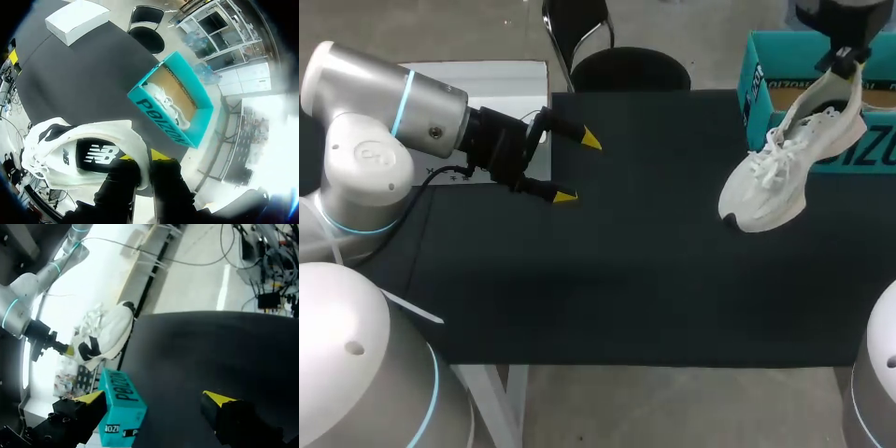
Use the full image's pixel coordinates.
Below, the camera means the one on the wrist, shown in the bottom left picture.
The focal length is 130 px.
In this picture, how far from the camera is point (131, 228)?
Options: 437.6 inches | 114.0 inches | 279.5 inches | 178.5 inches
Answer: 114.0 inches
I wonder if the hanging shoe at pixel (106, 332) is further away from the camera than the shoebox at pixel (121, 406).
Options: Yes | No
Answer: No
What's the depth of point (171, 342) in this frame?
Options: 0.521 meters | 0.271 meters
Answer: 0.521 meters
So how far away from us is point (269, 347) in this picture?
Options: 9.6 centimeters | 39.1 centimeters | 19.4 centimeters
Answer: 19.4 centimeters
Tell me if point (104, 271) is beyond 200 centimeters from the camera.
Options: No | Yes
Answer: Yes
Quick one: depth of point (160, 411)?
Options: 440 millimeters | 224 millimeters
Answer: 440 millimeters
